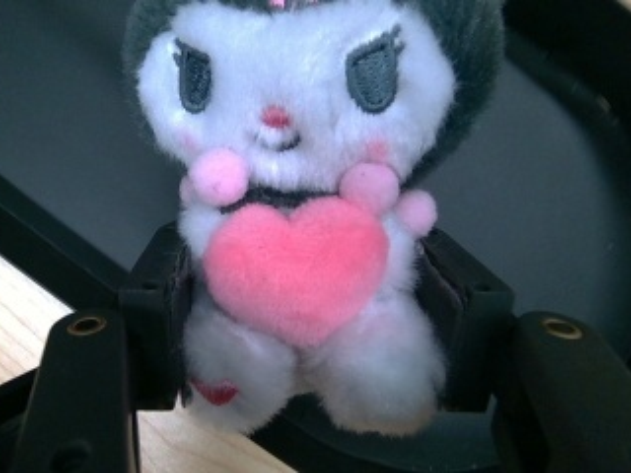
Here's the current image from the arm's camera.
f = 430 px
in the photo, does the plush toy have to go down or up to get to the pink felt heart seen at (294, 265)?
Answer: down
If the gripper fingers can only open to 2 inches, is the pink felt heart too wide to fit between them? Yes or no?
Answer: no
